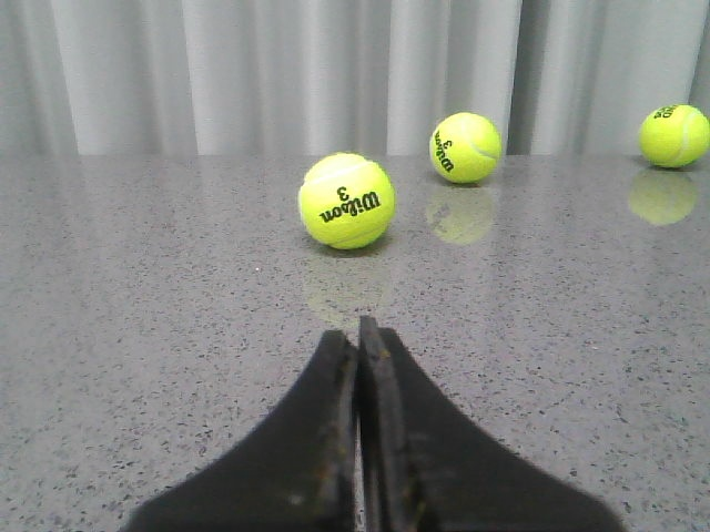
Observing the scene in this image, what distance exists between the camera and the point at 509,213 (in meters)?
0.450

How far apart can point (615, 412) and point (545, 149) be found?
1.528 ft

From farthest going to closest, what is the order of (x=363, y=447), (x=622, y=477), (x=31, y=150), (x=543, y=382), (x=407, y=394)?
(x=31, y=150) > (x=543, y=382) > (x=622, y=477) > (x=363, y=447) > (x=407, y=394)

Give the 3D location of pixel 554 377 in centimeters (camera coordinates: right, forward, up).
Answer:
(9.1, 25.2, -6.1)

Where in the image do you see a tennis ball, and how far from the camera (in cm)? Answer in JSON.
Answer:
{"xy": [346, 200], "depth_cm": 34.8}

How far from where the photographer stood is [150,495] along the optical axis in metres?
0.191

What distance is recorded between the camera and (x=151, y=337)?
0.282 metres

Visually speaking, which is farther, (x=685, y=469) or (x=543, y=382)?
(x=543, y=382)

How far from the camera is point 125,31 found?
60.5 cm

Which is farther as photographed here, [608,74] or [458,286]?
[608,74]

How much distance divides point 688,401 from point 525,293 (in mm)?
104

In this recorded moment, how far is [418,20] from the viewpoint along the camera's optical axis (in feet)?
1.912

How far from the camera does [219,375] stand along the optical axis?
25.2 centimetres

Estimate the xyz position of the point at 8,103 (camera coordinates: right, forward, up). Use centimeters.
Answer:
(-39.9, 63.4, 16.1)

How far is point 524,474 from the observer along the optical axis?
0.062m

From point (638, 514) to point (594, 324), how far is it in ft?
0.403

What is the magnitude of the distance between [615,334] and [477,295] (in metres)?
0.074

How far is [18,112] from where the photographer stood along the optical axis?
0.641 meters
